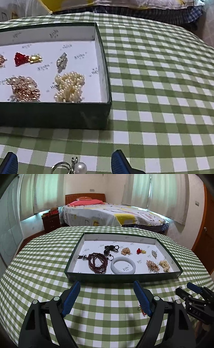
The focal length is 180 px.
Please give distance of the spot at pixel column 12, row 155 from the spot at pixel column 150, row 89. [millimeters] Leave out the unit. 183
I'm trying to figure out if the spot at pixel column 150, row 89 or the spot at pixel column 12, row 155 is closer to the camera. Which? spot at pixel column 12, row 155
How much farther than the spot at pixel column 179, row 81 is the spot at pixel column 171, row 0 from the camera? [millimeters] Leave out the unit. 771
Quick one: depth of the spot at pixel column 200, row 134? [millimeters] Leave out the unit. 178
Which one is more distant from the lens: the spot at pixel column 146, row 156 or the spot at pixel column 3, row 61? spot at pixel column 3, row 61
Please give distance of the spot at pixel column 200, row 134 from the spot at pixel column 3, row 61. [millimeters] Leave out the unit. 301
how far is it the spot at pixel column 179, row 81 to the spot at pixel column 146, row 156
[millimeters] Leave out the unit. 145
